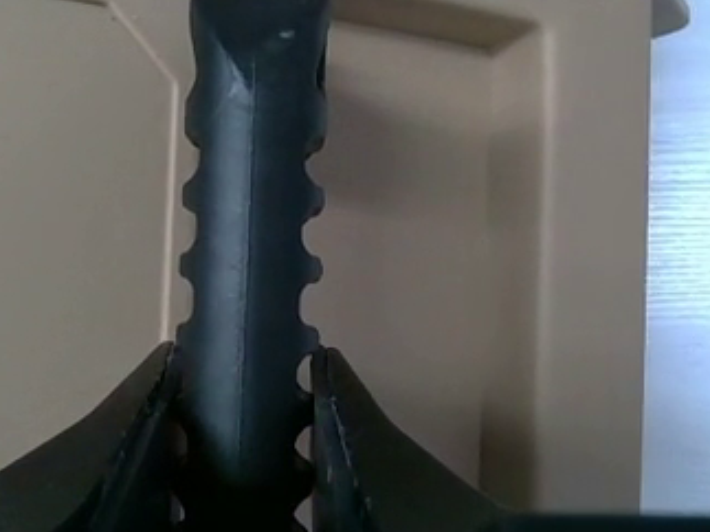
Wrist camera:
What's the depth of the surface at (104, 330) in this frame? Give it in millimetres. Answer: 147 millimetres
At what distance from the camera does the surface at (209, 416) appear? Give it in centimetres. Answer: 11.1 centimetres
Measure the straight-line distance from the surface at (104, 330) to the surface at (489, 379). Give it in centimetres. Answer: 9.7 centimetres
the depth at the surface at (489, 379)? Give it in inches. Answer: 8.1 inches
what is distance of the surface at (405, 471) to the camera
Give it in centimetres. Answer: 9.2 centimetres
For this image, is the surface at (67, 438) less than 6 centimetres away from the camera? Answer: nope
